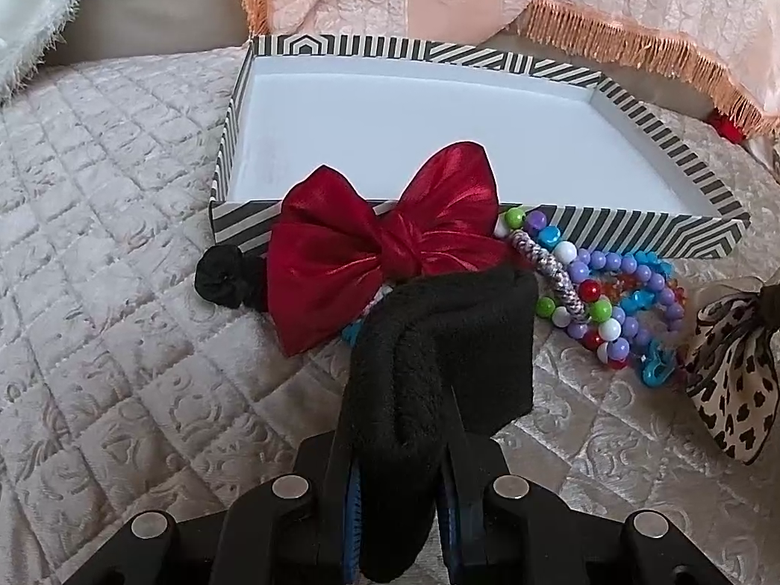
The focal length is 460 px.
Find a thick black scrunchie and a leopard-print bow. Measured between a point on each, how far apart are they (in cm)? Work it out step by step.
Thick black scrunchie: pixel (229, 277), depth ≈ 16.8 cm
Leopard-print bow: pixel (731, 364), depth ≈ 14.4 cm
Difference in the image plane ≈ 19.9 cm
Depth difference = 16.8 − 14.4 = 2.4 cm
Total distance = √(difference in the image plane² + depth difference²) = √(19.9² + 2.4²) = 20.0 cm
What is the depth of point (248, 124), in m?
0.278
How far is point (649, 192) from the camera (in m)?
0.304
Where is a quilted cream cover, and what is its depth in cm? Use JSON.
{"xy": [22, 374], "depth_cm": 13.9}
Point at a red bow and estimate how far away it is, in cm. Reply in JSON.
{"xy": [333, 253], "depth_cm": 16.0}
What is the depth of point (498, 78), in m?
0.375
